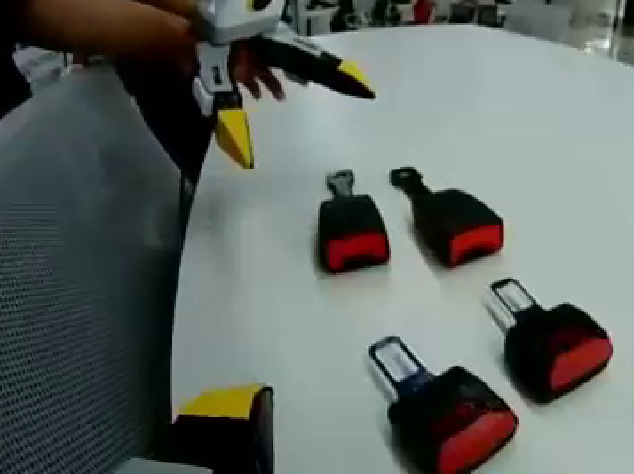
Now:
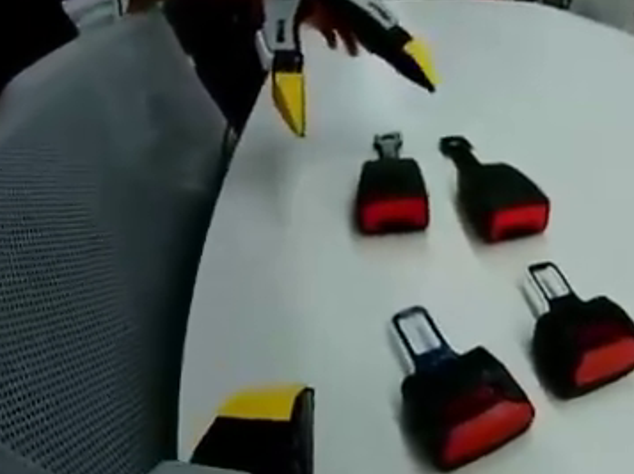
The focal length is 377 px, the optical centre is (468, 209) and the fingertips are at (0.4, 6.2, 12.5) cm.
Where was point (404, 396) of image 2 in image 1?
[391, 423]
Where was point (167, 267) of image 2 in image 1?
[139, 324]
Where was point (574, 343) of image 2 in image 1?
[544, 351]
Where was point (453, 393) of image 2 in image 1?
[436, 413]
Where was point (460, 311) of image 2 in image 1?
[431, 335]
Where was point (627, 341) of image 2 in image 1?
[595, 342]
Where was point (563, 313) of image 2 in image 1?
[530, 324]
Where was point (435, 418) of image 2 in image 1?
[423, 437]
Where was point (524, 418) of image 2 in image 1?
[509, 426]
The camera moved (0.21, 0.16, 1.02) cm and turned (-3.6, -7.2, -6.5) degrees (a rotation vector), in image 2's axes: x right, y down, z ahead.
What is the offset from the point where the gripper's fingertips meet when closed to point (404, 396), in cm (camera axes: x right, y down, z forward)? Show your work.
In image 1: (391, 423)
Lens distortion: too large to triangulate
Estimated depth ≈ 16.2 cm
Right of the camera ≈ -3.1 cm
Down from the camera ≈ 8.9 cm
From the fingertips = (right, down, depth) - fingertips = (-3.1, 8.9, 16.2) - (0.4, 6.2, 12.5) = (-3.5, 2.7, 3.7) cm
Between the fingers? no
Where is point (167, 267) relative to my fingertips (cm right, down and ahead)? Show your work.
In image 1: (139, 324)
Lens distortion: too large to triangulate
Estimated depth ≈ 21.1 cm
Right of the camera ≈ -22.2 cm
Down from the camera ≈ 4.2 cm
From the fingertips = (right, down, depth) - fingertips = (-22.2, 4.2, 21.1) - (0.4, 6.2, 12.5) = (-22.6, -2.0, 8.6) cm
Between the fingers? no
